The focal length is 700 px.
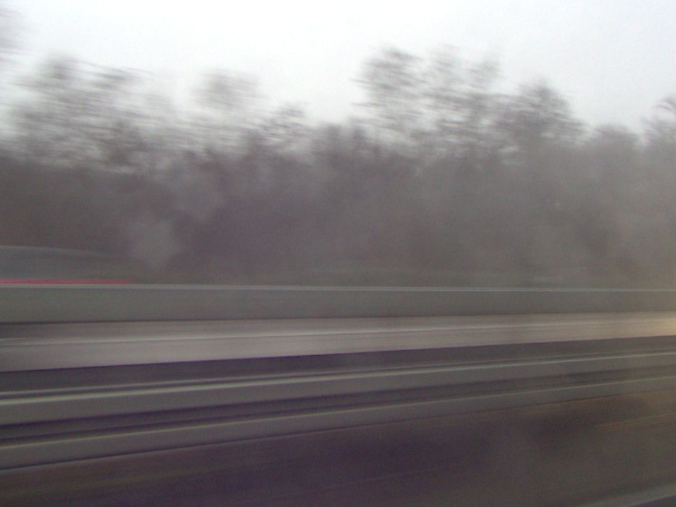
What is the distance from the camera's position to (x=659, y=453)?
17.3 ft

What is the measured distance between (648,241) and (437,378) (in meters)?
3.16

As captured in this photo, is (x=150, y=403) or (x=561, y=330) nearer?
(x=150, y=403)

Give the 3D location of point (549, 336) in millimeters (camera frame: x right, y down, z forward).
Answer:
(1704, 657, 5953)

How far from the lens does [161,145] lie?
1529 inches

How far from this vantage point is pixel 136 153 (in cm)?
3645

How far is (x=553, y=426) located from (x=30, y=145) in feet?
106

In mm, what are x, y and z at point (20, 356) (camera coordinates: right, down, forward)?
(-1620, 507, 3368)

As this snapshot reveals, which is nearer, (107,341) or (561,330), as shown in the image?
(107,341)

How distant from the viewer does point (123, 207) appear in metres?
33.4

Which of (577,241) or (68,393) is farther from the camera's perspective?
(577,241)

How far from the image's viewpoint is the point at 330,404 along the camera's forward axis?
4.21 meters

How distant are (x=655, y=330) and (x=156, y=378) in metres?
4.66

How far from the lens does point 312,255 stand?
38886 millimetres

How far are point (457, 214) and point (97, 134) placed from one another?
86.8 ft

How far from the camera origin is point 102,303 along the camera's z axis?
3.51 meters

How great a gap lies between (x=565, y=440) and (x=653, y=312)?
2.17 metres

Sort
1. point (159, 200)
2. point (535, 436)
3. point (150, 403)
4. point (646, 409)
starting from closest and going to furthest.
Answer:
point (150, 403)
point (535, 436)
point (646, 409)
point (159, 200)

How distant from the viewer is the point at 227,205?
135 feet

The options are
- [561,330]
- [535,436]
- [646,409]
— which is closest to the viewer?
[535,436]

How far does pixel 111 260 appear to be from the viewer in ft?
11.6

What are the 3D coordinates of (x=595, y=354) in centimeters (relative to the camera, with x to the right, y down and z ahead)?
(201, 77, 579)

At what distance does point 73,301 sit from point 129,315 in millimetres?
303
